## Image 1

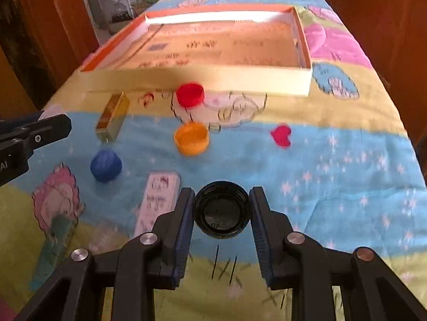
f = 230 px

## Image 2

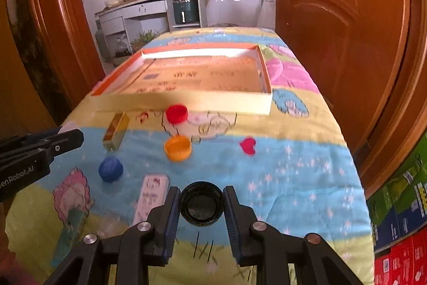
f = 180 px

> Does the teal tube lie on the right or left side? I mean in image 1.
Left.
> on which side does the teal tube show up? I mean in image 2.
Left.
